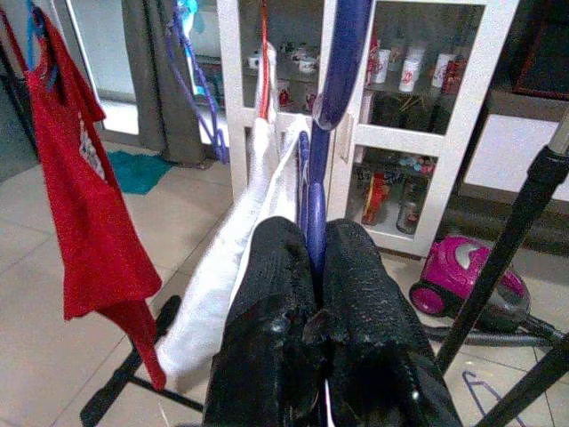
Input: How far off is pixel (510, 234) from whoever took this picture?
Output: 39.4 cm.
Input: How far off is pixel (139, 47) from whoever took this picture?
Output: 134.3 cm.
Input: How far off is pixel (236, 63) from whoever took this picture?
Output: 103.5 cm.
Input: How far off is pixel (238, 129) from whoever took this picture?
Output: 115.1 cm.
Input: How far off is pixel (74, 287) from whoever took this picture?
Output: 48.4 cm.
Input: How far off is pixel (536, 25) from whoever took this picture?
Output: 85.2 cm.
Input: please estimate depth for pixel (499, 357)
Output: 98.7 cm.
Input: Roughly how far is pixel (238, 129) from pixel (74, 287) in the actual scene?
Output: 77.0 cm.
